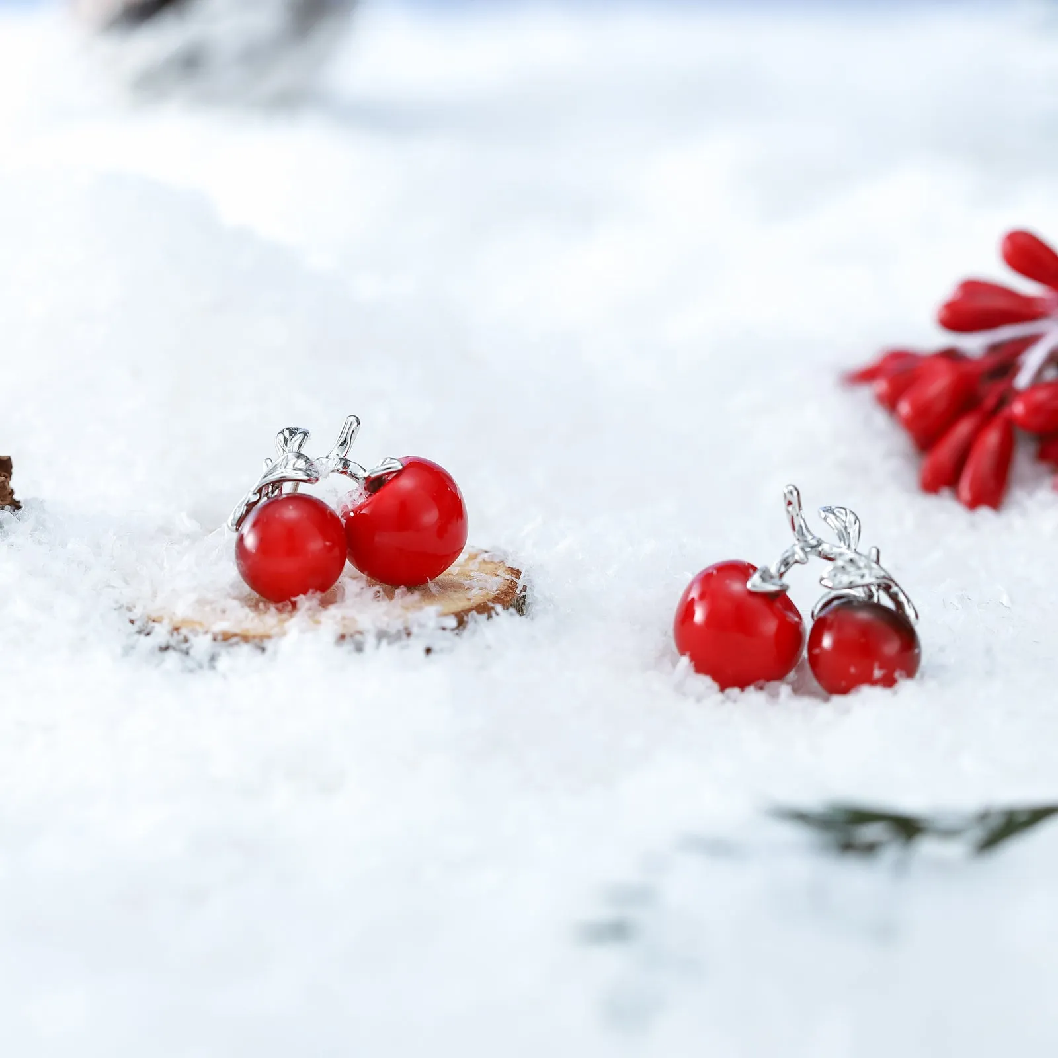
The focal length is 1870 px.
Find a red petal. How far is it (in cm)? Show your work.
Pixel: (988, 307)
Edges: (941, 309), (1050, 305)
Size in the image = sqrt((1050 - 941)**2 + (309 - 305)**2) = 109 px
Real size ~ 1.2 cm
Distance from the camera = focal length * real size / size in the image = 1870 * 1.2 / 109 = 20.6 cm
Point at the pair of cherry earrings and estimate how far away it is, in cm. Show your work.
Pixel: (772, 627)
Edges: (676, 620), (915, 611)
Size in the image = sqrt((915 - 676)**2 + (620 - 611)**2) = 239 px
Real size ~ 1.8 cm
Distance from the camera = focal length * real size / size in the image = 1870 * 1.8 / 239 = 14.1 cm
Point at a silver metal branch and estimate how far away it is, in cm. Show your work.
Pixel: (308, 468)
Edges: (227, 521), (397, 459)
Size in the image = sqrt((397 - 227)**2 + (521 - 459)**2) = 181 px
Real size ~ 1.4 cm
Distance from the camera = focal length * real size / size in the image = 1870 * 1.4 / 181 = 14.5 cm
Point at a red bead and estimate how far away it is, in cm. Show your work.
Pixel: (406, 525)
Edges: (360, 570), (453, 481)
Size in the image = sqrt((453 - 360)**2 + (570 - 481)**2) = 129 px
Real size ~ 1.0 cm
Distance from the camera = focal length * real size / size in the image = 1870 * 1.0 / 129 = 14.5 cm
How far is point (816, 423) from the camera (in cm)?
20.3
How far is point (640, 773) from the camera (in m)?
0.125
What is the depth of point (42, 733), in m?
0.130
